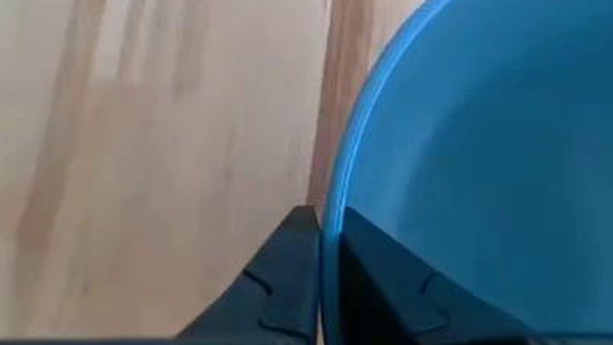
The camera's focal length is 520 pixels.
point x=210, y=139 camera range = 0.192 m
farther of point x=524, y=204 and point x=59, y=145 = point x=59, y=145
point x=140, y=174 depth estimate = 0.185 m
